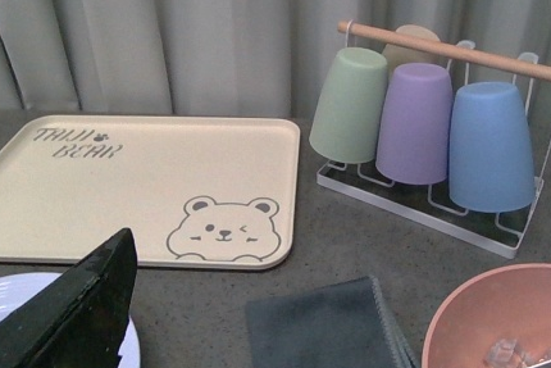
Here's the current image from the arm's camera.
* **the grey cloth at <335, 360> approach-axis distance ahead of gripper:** 17.6 cm
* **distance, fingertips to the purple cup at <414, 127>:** 40.1 cm
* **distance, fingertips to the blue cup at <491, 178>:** 39.4 cm
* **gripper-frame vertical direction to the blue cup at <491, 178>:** down
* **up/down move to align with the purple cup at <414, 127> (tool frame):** 17.4 cm down
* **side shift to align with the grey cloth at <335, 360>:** 2.3 cm to the right
